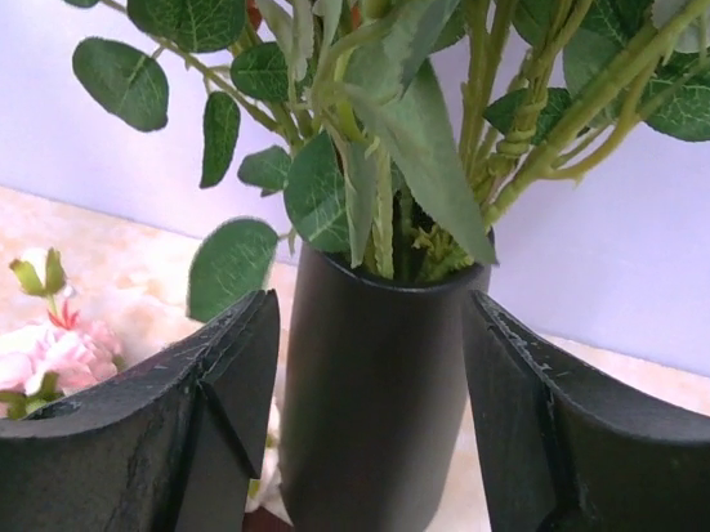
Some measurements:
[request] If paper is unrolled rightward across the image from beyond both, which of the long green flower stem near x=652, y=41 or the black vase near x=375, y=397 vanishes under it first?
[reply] The black vase
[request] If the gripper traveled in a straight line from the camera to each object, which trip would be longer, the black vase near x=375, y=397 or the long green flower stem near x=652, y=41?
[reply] The black vase
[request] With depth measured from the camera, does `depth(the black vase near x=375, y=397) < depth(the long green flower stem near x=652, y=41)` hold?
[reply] No
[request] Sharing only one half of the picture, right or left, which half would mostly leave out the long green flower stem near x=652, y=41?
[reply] Left
